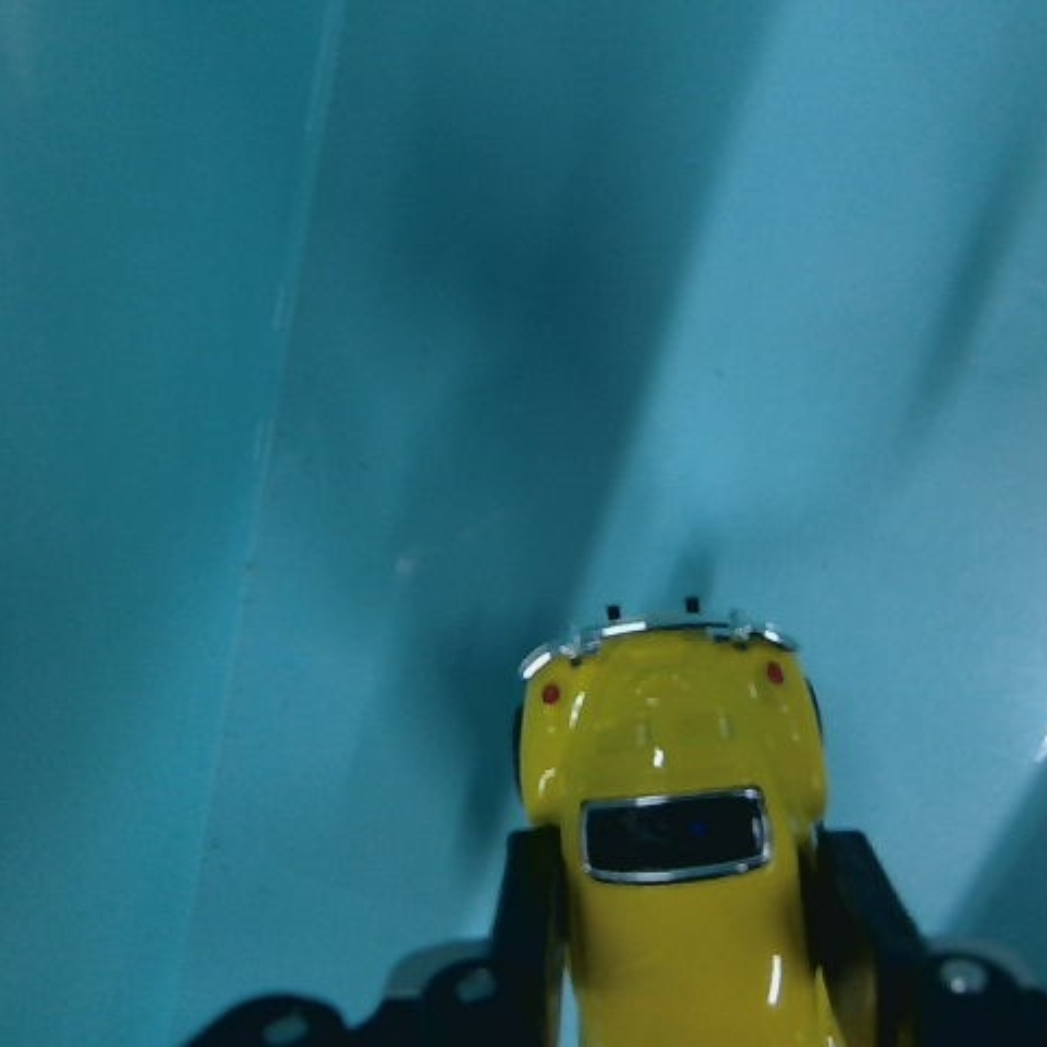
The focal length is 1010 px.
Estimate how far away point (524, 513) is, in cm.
17.9
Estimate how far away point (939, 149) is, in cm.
15.2
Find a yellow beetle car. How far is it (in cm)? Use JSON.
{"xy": [668, 731], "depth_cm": 13.7}
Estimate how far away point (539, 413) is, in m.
0.171
